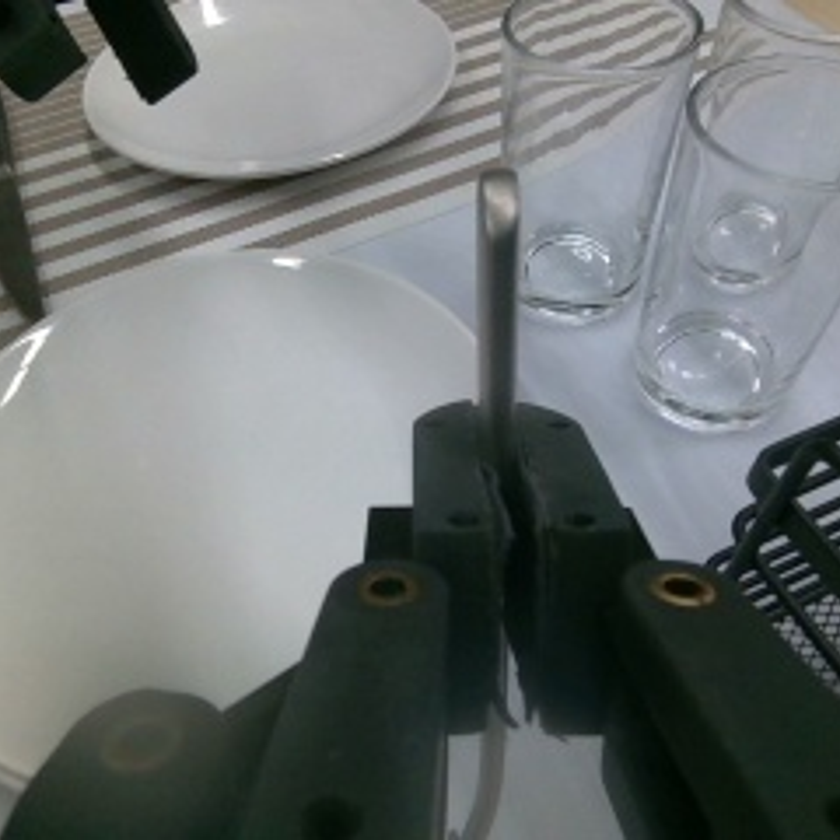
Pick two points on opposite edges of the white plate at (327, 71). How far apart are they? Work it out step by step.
True size ≈ 19.4 cm
Opposite edges: (85, 89), (446, 89)
Apparent size = 446 - 85 = 361 px
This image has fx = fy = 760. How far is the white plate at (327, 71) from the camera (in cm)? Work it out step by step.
Distance = focal length · true size / apparent size = 760 · 19.4 / 361 = 40.8 cm
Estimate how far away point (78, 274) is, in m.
0.342
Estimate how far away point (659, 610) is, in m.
0.067
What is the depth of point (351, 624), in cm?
6.6
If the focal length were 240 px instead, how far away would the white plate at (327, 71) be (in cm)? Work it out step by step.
Distance = focal length · true size / apparent size = 240 · 19.4 / 361 = 12.9 cm
